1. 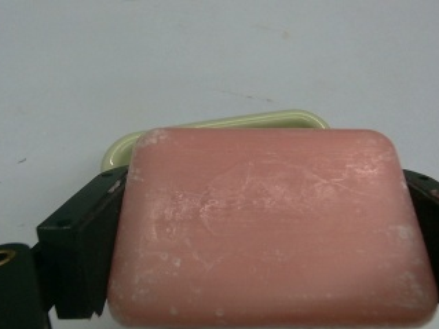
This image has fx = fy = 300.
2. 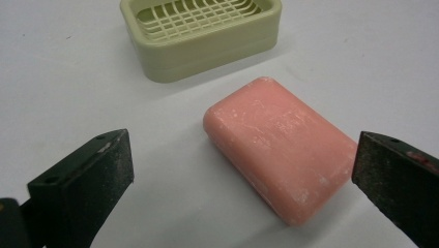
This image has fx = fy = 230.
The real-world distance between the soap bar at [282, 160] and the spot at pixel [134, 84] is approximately thirteen centimetres.
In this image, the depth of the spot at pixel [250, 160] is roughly eleven centimetres.
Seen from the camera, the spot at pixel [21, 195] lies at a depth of thirteen centimetres.
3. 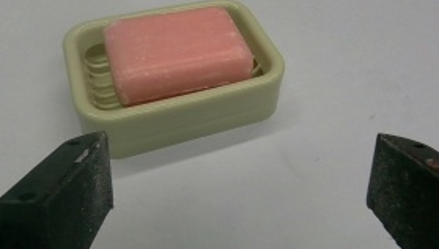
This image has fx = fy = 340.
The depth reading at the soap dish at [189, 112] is nineteen centimetres.
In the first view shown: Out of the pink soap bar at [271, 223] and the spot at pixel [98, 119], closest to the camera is the pink soap bar at [271, 223].
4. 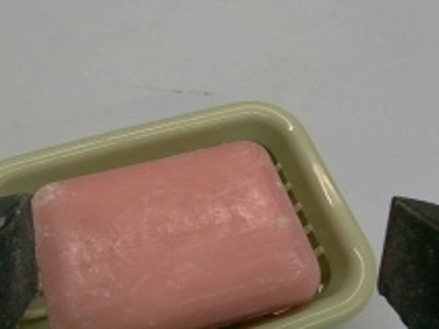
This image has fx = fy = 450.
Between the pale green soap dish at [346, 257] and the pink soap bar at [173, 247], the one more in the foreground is the pink soap bar.
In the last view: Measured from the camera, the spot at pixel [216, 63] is twenty-three centimetres away.
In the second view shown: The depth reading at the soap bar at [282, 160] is eleven centimetres.
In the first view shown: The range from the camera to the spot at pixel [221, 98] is twenty-one centimetres.
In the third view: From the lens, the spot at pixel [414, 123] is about twenty-three centimetres away.
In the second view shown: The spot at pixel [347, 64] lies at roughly nineteen centimetres from the camera.
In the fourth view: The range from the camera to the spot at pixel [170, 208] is thirteen centimetres.
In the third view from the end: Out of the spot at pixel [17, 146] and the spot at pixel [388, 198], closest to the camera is the spot at pixel [388, 198].
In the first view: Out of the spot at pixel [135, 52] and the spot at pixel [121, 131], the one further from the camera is the spot at pixel [135, 52].
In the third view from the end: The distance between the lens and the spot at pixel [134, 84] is eighteen centimetres.
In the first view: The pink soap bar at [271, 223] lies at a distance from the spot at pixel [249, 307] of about two centimetres.
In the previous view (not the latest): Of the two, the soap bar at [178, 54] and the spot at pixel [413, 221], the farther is the soap bar at [178, 54].
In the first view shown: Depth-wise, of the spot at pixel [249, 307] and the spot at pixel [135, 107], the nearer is the spot at pixel [249, 307].
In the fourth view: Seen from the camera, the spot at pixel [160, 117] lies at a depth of twenty centimetres.
